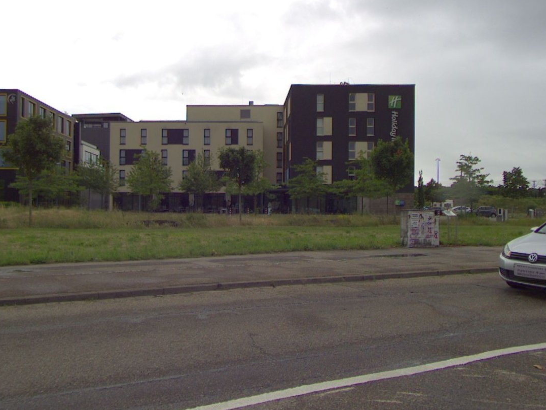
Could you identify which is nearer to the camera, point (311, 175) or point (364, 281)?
point (364, 281)

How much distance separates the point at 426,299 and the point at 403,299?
1.14 ft

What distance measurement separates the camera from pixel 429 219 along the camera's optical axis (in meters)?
16.4

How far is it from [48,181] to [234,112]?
39291 millimetres

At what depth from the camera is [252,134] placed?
74.5 m

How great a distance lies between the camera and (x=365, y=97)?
69070mm

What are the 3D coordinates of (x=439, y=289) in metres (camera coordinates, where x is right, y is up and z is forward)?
(2.57, -1.26, 8.15)

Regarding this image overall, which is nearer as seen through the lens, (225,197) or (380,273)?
(380,273)

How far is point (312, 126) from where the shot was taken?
65.2 m

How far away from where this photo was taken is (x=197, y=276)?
8.10 metres

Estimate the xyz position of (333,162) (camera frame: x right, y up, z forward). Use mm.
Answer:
(7638, 5319, 65419)

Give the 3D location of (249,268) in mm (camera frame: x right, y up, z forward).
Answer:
(-438, -1105, 9139)

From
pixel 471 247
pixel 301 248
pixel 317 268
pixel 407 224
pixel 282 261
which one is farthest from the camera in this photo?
pixel 407 224

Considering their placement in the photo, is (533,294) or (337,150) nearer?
(533,294)

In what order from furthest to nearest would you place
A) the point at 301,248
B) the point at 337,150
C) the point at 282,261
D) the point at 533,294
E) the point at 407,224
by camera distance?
the point at 337,150, the point at 407,224, the point at 301,248, the point at 282,261, the point at 533,294

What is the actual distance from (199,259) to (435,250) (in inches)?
246

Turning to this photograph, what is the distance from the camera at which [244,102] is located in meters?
77.4

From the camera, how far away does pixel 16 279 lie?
761cm

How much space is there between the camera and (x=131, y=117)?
240 ft

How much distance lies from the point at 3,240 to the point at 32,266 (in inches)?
201

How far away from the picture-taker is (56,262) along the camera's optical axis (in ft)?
31.0

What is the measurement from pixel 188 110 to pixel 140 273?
71.1 m

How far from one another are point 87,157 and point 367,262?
54.4 meters
